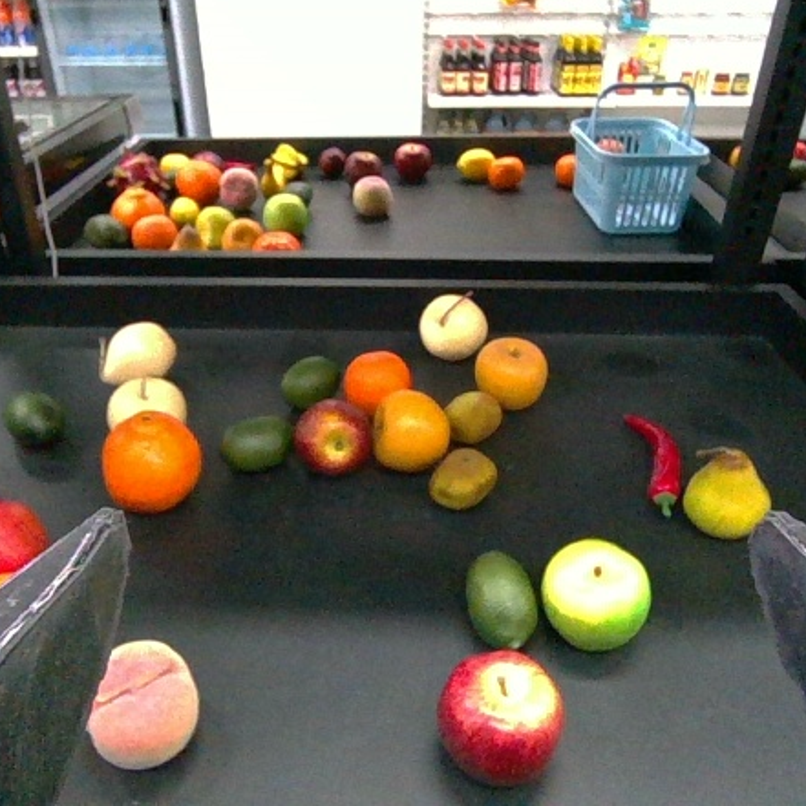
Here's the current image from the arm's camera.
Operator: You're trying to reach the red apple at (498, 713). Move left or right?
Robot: right
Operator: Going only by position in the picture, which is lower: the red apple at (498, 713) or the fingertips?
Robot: the red apple at (498, 713)
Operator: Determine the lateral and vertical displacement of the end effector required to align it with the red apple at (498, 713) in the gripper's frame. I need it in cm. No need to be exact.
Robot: right by 7 centimetres, down by 35 centimetres
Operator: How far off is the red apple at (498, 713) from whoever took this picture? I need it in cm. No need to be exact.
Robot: ~46 centimetres
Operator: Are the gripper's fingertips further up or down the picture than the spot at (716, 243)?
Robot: down
